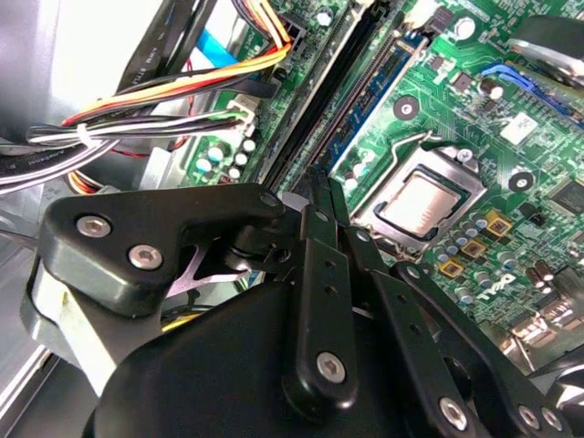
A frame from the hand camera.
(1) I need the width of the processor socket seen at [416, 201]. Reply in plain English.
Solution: My estimate is 5.6 cm.
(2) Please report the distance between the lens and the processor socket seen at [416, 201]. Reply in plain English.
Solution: About 19.2 cm.
